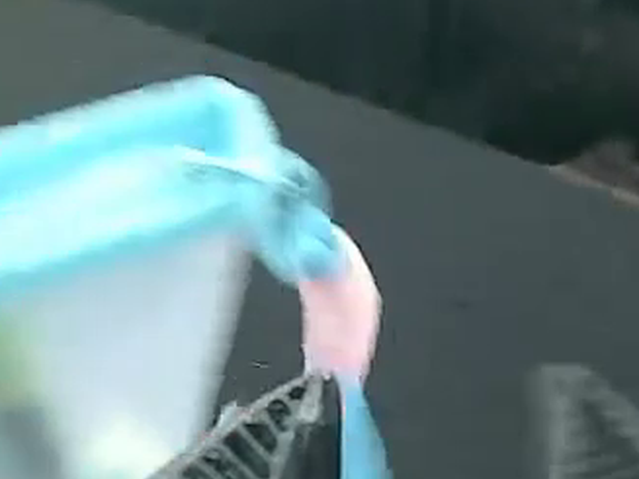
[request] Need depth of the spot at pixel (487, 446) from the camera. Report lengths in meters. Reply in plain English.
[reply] Relative to the camera, the spot at pixel (487, 446) sits at a depth of 0.347 m.
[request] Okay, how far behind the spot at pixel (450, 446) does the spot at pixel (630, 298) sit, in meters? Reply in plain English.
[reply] The depth of the spot at pixel (630, 298) exceeds that of the spot at pixel (450, 446) by 0.054 m.
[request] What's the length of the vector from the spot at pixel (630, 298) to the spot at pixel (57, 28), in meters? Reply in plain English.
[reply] The estimated distance from the spot at pixel (57, 28) to the spot at pixel (630, 298) is 0.347 m.
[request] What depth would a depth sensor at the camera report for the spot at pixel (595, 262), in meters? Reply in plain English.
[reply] The camera is separated from the spot at pixel (595, 262) by 0.416 m.
